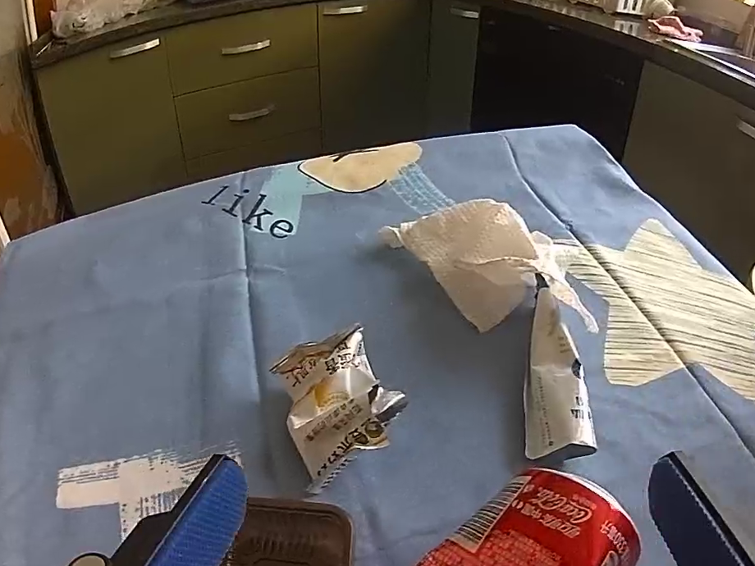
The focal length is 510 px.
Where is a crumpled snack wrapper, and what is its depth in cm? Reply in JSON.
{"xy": [336, 399], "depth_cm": 24.5}
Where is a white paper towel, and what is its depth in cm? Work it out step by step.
Position in the image: (487, 256)
Endpoints: (460, 310), (534, 232)
Size in the image = √((534 − 460)² + (310 − 232)²) = 108 px
True size ≈ 7.0 cm
Depth = focal length × true size / size in the image = 510 × 7.0 / 108 = 33.1 cm
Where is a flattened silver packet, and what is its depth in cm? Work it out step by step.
Position in the image: (557, 391)
Endpoints: (526, 373), (583, 372)
Size in the image = √((583 − 526)² + (373 − 372)²) = 57 px
True size ≈ 3.2 cm
Depth = focal length × true size / size in the image = 510 × 3.2 / 57 = 28.6 cm
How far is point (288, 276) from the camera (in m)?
0.351
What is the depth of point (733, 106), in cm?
75.9
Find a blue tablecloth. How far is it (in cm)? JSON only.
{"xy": [118, 293], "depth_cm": 32.0}
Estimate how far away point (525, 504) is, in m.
0.179
